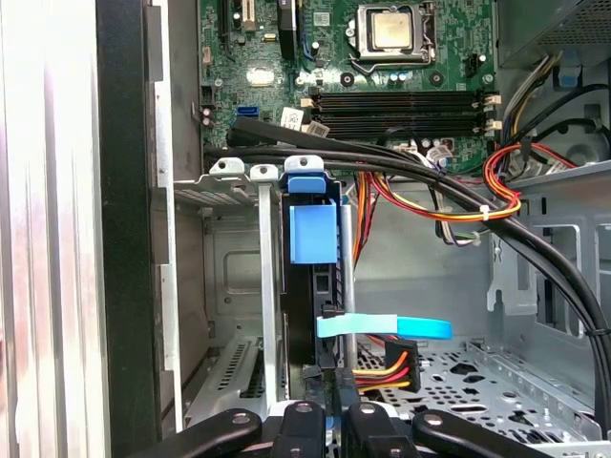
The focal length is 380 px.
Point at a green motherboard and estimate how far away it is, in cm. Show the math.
Pixel: (244, 69)
Edge pixels: (200, 72), (494, 72)
Size in pixels = 494 - 200 = 294 px
True size ≈ 24.4 cm
Distance from the camera = focal length · true size / size in pixels = 380 · 24.4 / 294 = 31.5 cm
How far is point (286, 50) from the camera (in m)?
0.270
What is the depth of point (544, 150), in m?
0.268
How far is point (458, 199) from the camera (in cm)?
24.7
